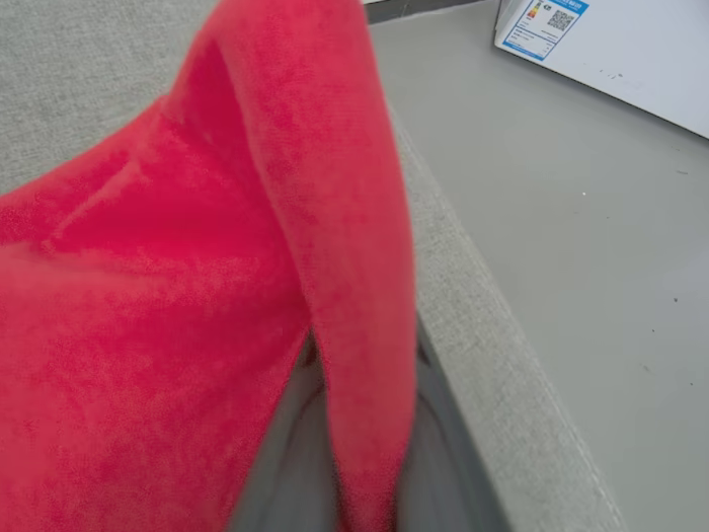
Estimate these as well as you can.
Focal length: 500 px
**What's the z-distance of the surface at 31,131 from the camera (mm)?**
170 mm

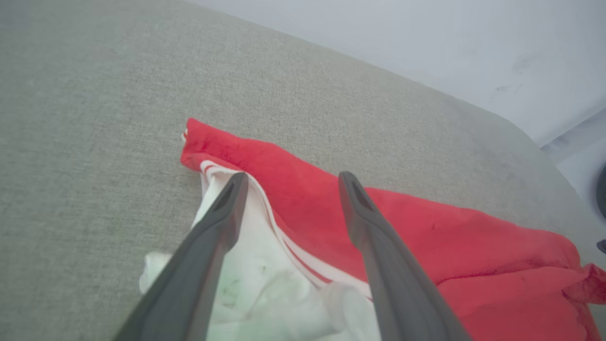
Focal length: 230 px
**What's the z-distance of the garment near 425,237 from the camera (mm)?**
202 mm

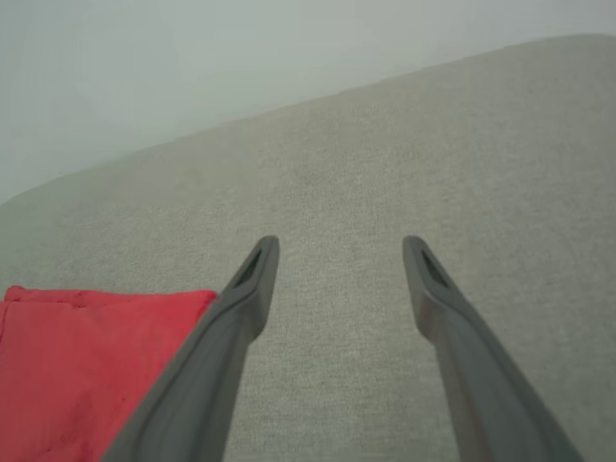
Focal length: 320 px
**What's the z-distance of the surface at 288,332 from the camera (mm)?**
218 mm

